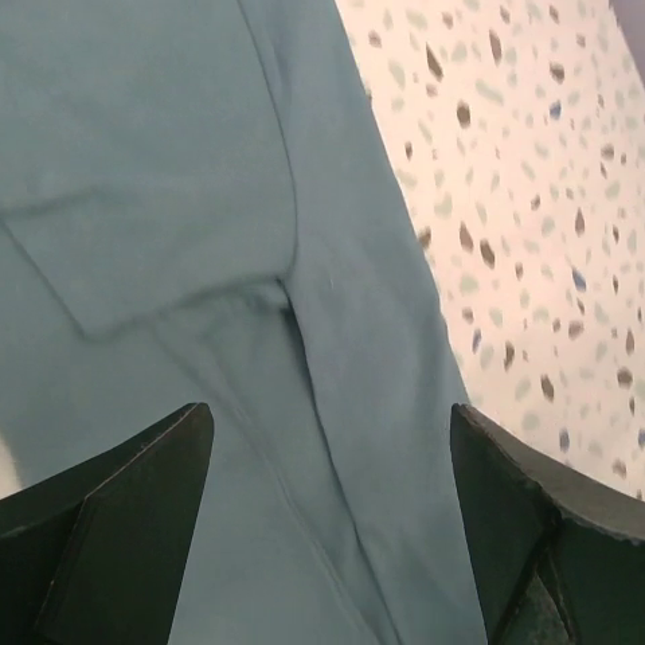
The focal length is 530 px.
How far is the cloth at (165,222) laterally from where the fingertips are, in centimeters? Answer: 10.0 centimeters left
How far does the hand have to reach forward to get level with the cloth at (165,222), in centimeters? Answer: 16.3 centimeters
